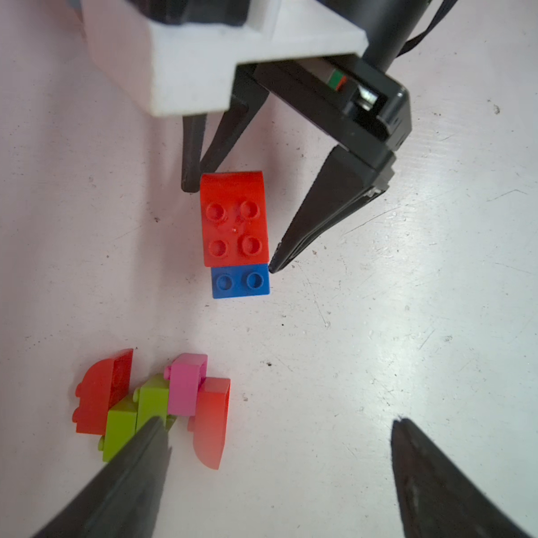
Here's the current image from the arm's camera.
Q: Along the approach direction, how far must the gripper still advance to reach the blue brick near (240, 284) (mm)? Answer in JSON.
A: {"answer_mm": 88}
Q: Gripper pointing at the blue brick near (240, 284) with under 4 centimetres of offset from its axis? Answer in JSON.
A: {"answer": true}
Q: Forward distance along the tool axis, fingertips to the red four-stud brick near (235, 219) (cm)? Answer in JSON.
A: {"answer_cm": 9.8}
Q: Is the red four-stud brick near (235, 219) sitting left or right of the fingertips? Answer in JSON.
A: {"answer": "left"}
